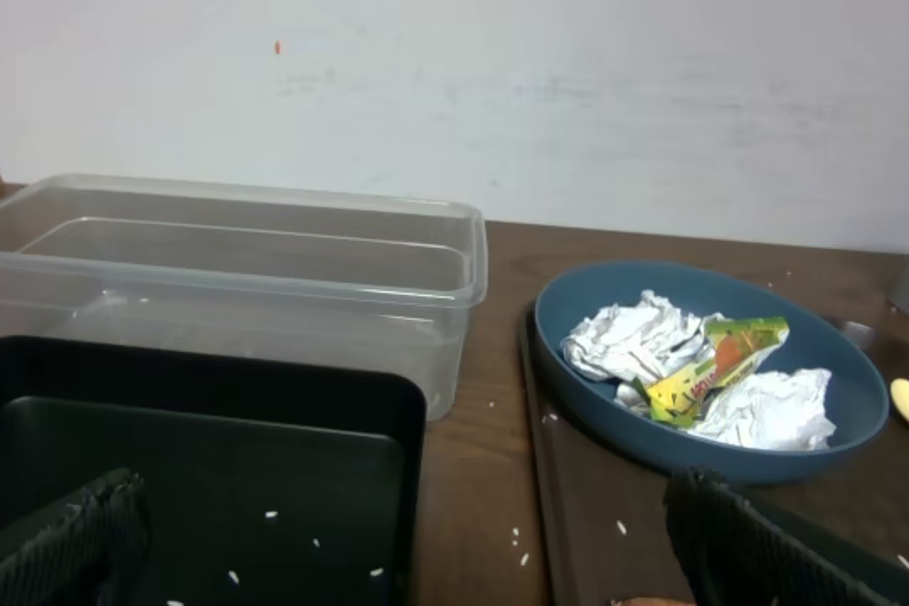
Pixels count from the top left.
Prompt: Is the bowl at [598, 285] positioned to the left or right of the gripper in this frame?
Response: right

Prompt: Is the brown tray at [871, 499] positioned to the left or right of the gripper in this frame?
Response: right

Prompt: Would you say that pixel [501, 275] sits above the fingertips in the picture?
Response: yes

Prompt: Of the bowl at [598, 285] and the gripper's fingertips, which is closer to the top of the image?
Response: the bowl at [598, 285]

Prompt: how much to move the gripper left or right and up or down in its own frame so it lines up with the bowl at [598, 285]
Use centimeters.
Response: right: 14.5 centimeters, then down: 9.8 centimeters

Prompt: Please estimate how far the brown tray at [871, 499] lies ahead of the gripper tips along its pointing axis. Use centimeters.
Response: about 15.0 centimeters

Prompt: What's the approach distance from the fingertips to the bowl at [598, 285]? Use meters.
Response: about 0.308 meters

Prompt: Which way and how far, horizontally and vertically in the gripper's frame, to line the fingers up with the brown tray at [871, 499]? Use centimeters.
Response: right: 25.6 centimeters, then down: 15.6 centimeters

